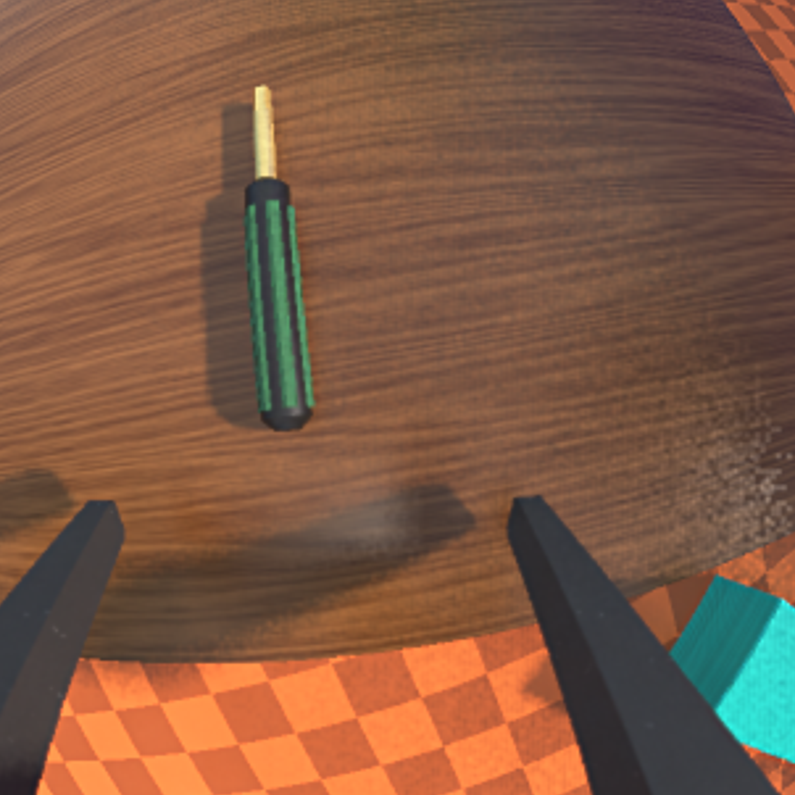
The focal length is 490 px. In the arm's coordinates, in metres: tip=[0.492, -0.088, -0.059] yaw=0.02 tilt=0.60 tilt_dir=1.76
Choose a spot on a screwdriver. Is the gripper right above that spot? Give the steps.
Screwdriver: at (275, 285)
Spot straight below the gripper: (321, 512)
Error right in the picture ≈ -0.009 m
Error up in the picture ≈ 0.054 m
Picture right, in the arm's axes = (cos(yaw), sin(yaw)) = (cos(0.02), sin(0.02)) = (1.000, 0.020)
Picture up, in the arm's axes = (-sin(yaw), cos(yaw)) = (-0.020, 1.000)
Move = error right · picture right + error up · picture up = -0.009 · (1.000, 0.020) + 0.054 · (-0.020, 1.000) = (-0.010, 0.054) m
New position = tip + move = (0.492, -0.088) + (-0.010, 0.054) = (0.482, -0.034) m
Length of the move = √((-0.010)² + 0.054²) = 0.055 m
Lined up (within 0.02 m)? 0.055 ≥ 0.02, so no
